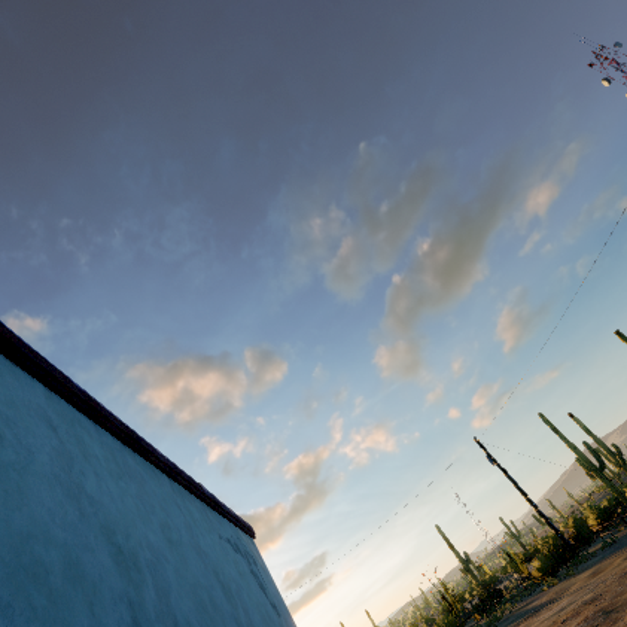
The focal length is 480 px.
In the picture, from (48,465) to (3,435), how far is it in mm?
425

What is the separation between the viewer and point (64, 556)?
8.69 feet

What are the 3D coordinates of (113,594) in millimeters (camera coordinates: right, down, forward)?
(-1304, 1852, 2893)

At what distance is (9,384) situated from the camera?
3.33 m

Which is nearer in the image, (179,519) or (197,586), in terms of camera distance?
(197,586)

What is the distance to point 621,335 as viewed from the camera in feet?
105

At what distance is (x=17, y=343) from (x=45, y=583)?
1991 mm

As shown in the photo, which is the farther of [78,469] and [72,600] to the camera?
[78,469]

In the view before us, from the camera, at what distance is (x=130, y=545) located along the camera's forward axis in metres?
3.58

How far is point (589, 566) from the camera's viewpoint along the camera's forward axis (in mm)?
21186

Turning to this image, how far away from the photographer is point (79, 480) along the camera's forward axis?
11.3ft

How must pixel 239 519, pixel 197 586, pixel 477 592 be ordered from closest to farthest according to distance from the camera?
pixel 197 586, pixel 239 519, pixel 477 592

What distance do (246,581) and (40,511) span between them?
4775 mm

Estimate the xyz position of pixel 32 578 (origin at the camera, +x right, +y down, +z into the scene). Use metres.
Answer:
(-1.43, 1.36, 2.26)

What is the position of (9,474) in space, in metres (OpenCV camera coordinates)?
(-1.76, 0.95, 2.64)

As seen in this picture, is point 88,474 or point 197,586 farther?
point 197,586

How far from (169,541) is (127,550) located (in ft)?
3.57

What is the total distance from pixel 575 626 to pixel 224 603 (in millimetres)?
9594

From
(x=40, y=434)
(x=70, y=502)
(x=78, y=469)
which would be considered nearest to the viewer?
(x=70, y=502)

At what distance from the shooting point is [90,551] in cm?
295

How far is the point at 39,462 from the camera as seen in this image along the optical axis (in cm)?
305

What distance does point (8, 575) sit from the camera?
83.2 inches

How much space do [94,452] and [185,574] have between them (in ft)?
4.96
